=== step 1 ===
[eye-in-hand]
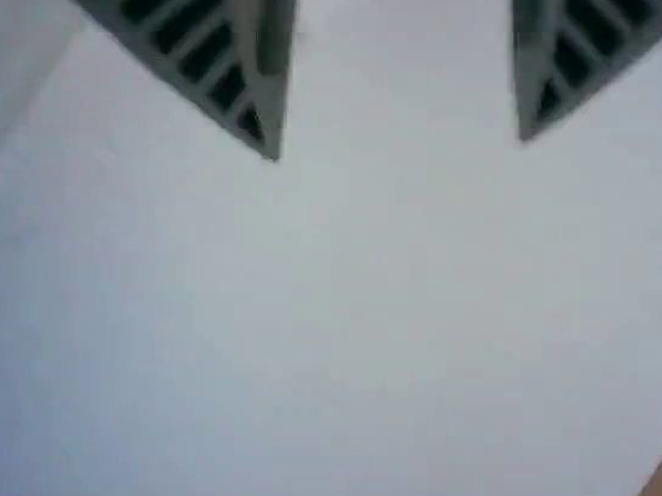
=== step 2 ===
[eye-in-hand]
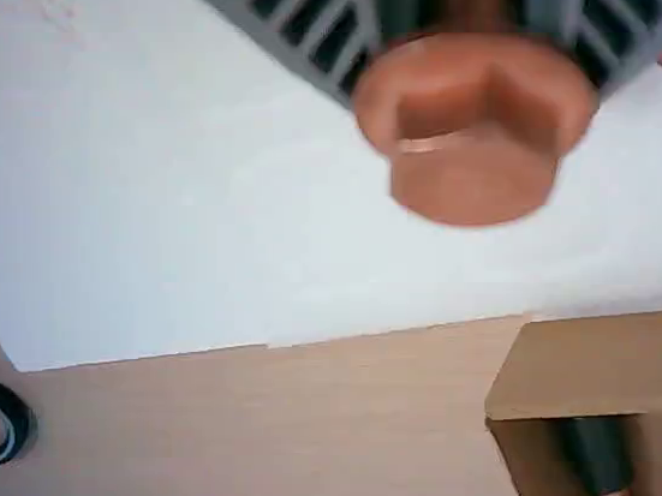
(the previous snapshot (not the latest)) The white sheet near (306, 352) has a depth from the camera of 197 millimeters.
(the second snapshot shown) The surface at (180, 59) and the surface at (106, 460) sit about 170 millimeters from each other.
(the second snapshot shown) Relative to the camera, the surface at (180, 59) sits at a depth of 183 millimeters.
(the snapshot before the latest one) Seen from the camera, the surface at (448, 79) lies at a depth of 187 millimeters.
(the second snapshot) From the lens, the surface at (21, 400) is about 233 millimeters away.
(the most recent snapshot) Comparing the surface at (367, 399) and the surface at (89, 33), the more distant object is the surface at (367, 399).
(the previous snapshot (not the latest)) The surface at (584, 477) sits 210 millimeters from the camera.
